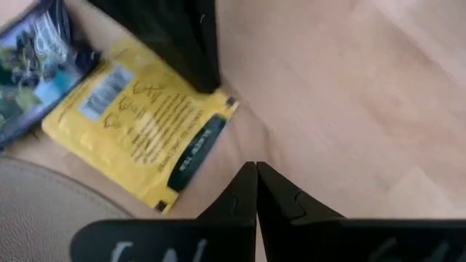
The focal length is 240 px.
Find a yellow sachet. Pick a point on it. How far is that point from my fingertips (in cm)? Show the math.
Where the fingertips would meet: pixel (256, 174), depth ≈ 11.0 cm
Yellow sachet: pixel (135, 121), depth ≈ 11.8 cm
Forward = object depth − fingertip depth = 11.8 − 11.0 = 0.8 cm
Right of the fingertips ≈ -6.0 cm
Down from the fingertips ≈ -2.5 cm
Total distance = √(forward² + right² + down²) = √(0.8² + (-6.0)² + (-2.5)²) = 6.5 cm
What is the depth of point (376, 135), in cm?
11.5
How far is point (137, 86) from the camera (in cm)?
12.2
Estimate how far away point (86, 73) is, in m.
0.12
